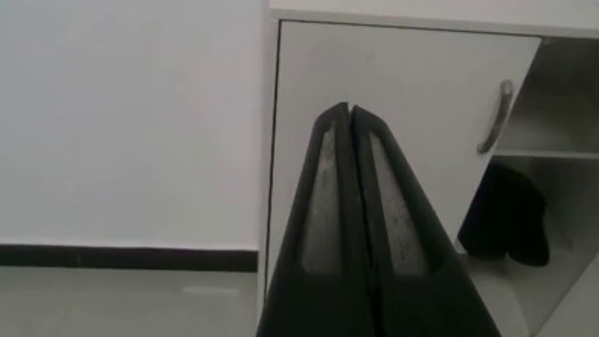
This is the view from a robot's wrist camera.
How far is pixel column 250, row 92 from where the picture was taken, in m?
Roughly 0.910 m from the viewpoint.
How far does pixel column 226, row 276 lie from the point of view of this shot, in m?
1.242 m.
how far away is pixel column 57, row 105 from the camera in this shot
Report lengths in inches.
It's about 36.4 in away.
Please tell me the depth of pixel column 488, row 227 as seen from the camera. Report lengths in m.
Maybe 0.911 m.
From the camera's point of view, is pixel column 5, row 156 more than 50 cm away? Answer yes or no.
Yes.
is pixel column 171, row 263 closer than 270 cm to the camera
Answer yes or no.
Yes.
